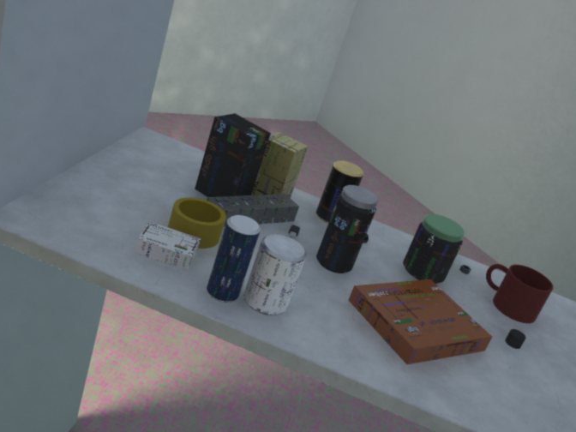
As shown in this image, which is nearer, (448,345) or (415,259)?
(448,345)

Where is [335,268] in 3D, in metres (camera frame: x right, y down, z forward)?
(0.087, 0.096, 1.316)

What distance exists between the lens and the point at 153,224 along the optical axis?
4.021ft

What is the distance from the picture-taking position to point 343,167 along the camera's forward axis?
1462mm

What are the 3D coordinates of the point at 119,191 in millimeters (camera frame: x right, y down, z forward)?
(-314, -46, 1349)

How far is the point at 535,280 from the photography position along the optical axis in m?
1.422

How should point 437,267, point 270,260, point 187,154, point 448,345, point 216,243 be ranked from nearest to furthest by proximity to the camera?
point 270,260 < point 448,345 < point 216,243 < point 437,267 < point 187,154

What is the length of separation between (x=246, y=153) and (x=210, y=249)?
20.7cm

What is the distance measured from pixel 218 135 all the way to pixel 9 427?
0.808m

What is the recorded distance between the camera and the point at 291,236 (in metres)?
1.394

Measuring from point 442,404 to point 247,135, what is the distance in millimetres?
597

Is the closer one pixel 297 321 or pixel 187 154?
pixel 297 321

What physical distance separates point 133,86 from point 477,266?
0.820m

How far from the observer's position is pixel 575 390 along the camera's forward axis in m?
1.222

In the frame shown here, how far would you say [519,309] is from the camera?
4.478ft

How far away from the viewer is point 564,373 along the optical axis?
1260 mm

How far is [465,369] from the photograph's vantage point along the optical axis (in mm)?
1175
